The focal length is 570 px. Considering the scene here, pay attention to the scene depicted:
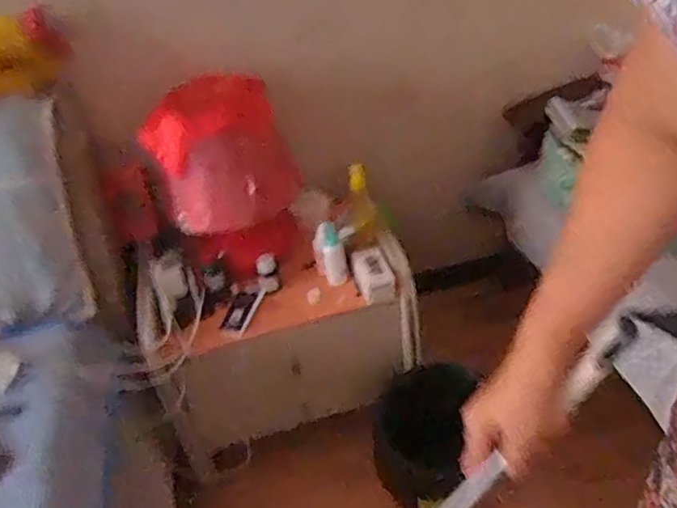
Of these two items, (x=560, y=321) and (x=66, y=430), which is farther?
(x=66, y=430)

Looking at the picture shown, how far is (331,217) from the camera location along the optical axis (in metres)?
1.322

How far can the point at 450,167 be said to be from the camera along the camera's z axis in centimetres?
137.7

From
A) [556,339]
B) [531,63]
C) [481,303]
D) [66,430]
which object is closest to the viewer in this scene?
[556,339]

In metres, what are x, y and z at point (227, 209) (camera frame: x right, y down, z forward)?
(-0.220, -0.089, 1.121)

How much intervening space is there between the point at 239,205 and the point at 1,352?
486mm

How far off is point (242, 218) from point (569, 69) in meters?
0.804

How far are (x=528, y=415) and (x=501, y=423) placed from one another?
2.4cm

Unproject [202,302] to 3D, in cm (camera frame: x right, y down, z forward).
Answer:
(-27.6, 9.8, 115.0)

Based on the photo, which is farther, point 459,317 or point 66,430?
point 459,317

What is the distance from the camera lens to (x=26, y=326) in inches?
39.65

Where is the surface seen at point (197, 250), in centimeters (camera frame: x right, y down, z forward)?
(-28.5, -0.7, 114.6)

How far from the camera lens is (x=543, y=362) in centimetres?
46.9

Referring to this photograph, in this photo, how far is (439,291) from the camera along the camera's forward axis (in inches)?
65.47

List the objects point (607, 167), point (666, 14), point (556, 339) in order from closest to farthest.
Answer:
point (666, 14) → point (607, 167) → point (556, 339)

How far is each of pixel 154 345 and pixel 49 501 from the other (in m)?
0.295

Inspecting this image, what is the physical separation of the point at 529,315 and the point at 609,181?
0.403 ft

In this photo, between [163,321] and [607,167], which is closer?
[607,167]

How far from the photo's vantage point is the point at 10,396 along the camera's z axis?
0.888 m

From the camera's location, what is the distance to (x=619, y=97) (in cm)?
40.6

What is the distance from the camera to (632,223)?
16.84 inches

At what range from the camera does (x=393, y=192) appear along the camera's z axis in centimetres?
134.8

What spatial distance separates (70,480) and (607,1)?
1.375 meters
